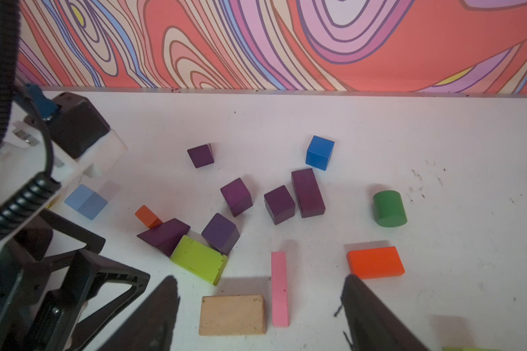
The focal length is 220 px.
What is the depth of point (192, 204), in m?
0.319
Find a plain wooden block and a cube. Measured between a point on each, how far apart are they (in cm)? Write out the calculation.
Plain wooden block: pixel (233, 315), depth ≈ 21.0 cm
Cube: pixel (220, 233), depth ≈ 25.8 cm
Gap across the image ≈ 6.1 cm
Depth gap = 25.8 - 21.0 = 4.8 cm
Straight-line distance = √(gap across the image² + depth gap²) = √(6.1² + 4.8²) = 7.8 cm
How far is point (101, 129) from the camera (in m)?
0.157
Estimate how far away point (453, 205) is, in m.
0.278
